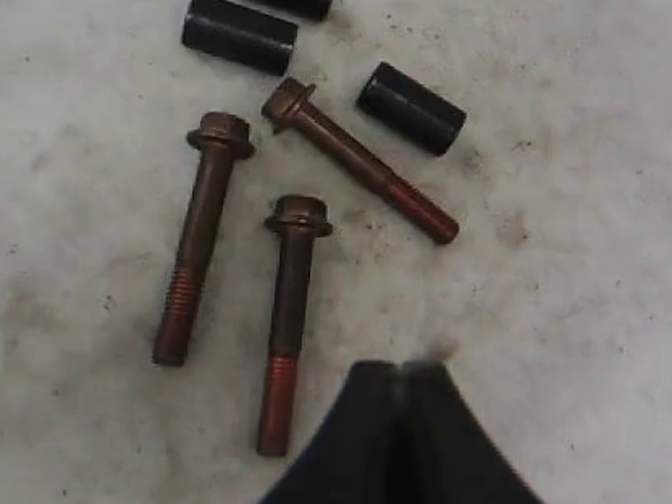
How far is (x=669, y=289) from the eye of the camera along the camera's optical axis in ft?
0.916

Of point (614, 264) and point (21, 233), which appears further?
point (614, 264)

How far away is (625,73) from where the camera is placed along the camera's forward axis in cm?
29.9

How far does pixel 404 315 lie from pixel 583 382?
0.212 ft

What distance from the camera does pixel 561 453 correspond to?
10.00 inches

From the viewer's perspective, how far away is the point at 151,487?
22.2 centimetres

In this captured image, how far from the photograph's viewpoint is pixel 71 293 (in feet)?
0.750

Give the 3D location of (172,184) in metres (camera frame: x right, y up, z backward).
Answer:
(-0.049, 0.020, -0.243)

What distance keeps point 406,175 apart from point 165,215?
79 millimetres

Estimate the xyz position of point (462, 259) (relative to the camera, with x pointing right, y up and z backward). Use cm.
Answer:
(4.2, -0.2, -26.2)

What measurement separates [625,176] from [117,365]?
0.186m

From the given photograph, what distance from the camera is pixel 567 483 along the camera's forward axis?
25.2 centimetres

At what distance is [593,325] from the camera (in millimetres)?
268

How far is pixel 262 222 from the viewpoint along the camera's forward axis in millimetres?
247

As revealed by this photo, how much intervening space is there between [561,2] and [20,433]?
0.236 meters

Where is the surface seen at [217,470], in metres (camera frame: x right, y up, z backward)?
(-0.032, -0.060, -0.227)

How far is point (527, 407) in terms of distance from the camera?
255mm

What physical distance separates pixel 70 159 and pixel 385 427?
0.171 m

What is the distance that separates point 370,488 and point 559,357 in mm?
192

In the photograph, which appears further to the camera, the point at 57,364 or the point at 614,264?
the point at 614,264

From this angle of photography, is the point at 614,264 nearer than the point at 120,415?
No
